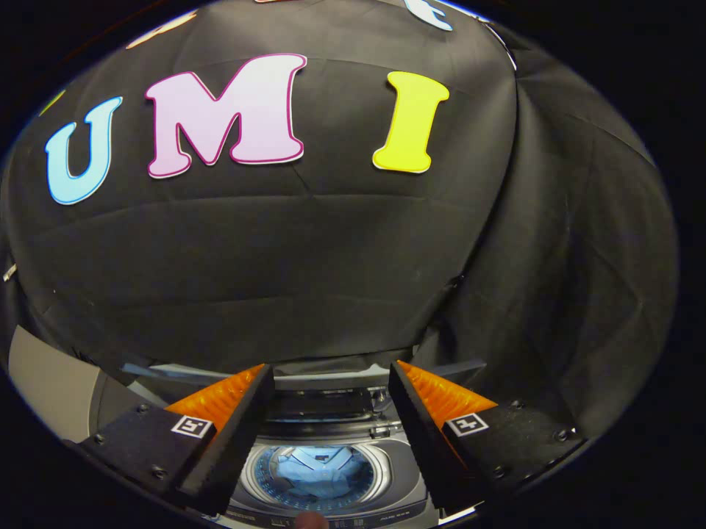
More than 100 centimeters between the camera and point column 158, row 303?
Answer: No.
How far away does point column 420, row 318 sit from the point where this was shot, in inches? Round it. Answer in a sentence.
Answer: Point column 420, row 318 appears at a camera distance of 34 inches.
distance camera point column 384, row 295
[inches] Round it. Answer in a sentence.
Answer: Point column 384, row 295 lies at roughly 30 inches from the camera.
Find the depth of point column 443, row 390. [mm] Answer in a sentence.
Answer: The distance from the camera to point column 443, row 390 is 103 millimeters.
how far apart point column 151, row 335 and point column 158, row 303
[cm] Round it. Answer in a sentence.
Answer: A straight line from point column 151, row 335 to point column 158, row 303 would be 21 centimeters long.
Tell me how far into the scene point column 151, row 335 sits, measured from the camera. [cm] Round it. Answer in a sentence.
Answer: The camera is separated from point column 151, row 335 by 60 centimeters.
